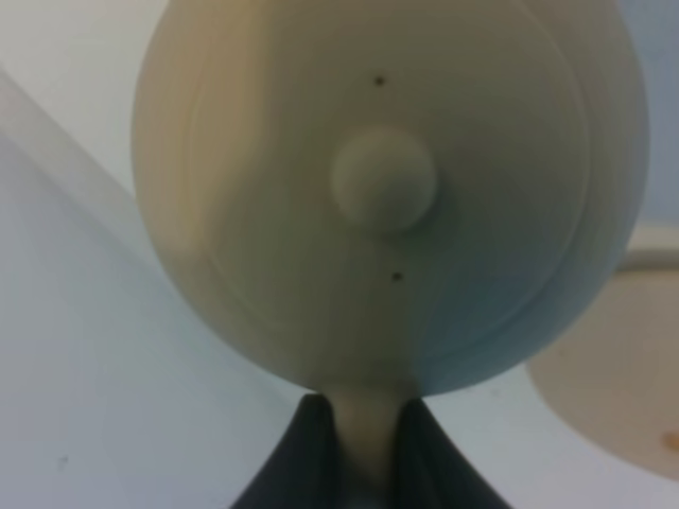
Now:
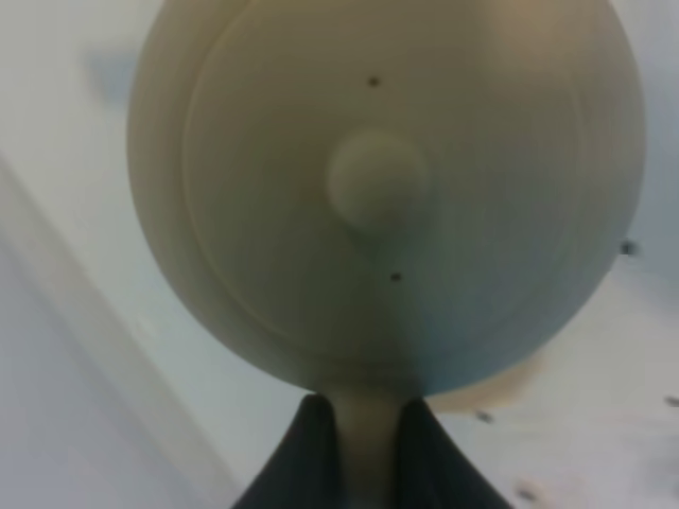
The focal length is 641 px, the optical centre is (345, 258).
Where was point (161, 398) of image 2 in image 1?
hidden
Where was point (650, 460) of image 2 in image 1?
out of view
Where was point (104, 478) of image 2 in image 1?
out of view
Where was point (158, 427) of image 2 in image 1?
hidden
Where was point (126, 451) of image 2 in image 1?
out of view
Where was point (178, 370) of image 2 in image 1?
hidden
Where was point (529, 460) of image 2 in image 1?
out of view
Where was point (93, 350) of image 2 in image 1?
hidden
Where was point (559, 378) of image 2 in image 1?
out of view
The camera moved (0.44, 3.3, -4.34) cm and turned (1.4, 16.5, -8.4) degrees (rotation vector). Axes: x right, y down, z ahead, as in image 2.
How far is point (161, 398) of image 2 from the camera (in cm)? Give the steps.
In image 1: hidden, so can't triangulate
Depth ≈ 39.6 cm
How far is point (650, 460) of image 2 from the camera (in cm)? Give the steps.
In image 1: out of view, so can't triangulate
Depth ≈ 30.1 cm
